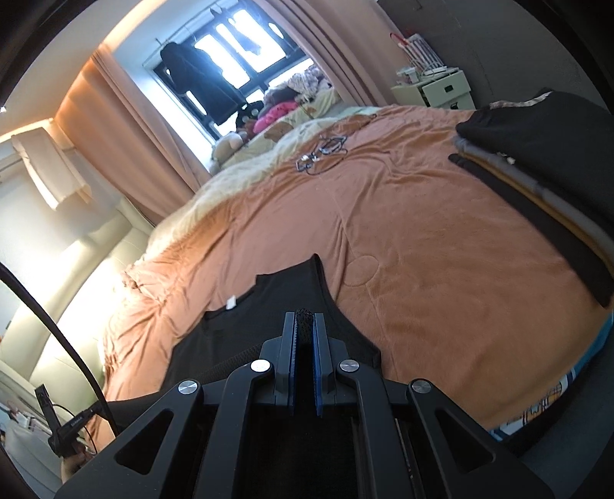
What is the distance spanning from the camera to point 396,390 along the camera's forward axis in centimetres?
6.7

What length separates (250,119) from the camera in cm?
170.3

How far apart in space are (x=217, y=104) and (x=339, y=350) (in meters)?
1.977

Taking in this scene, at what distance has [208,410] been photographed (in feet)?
0.198

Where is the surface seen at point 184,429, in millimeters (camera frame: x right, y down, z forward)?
(-31, 45, 46)

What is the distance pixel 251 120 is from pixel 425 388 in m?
2.043

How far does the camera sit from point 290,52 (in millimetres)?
1539

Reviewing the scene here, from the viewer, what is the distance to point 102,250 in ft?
4.014

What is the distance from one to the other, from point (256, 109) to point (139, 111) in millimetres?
980

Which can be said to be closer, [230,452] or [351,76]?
[230,452]

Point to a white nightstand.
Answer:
(441, 86)

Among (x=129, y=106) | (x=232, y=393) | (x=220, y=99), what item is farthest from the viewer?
(x=220, y=99)

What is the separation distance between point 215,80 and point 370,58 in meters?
1.120

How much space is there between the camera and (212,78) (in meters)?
1.382

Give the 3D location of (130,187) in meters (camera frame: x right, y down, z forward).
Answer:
(-1.153, -0.464, 1.283)

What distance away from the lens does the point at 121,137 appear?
1.050 meters

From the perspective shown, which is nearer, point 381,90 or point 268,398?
point 268,398

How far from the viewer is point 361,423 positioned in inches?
2.05
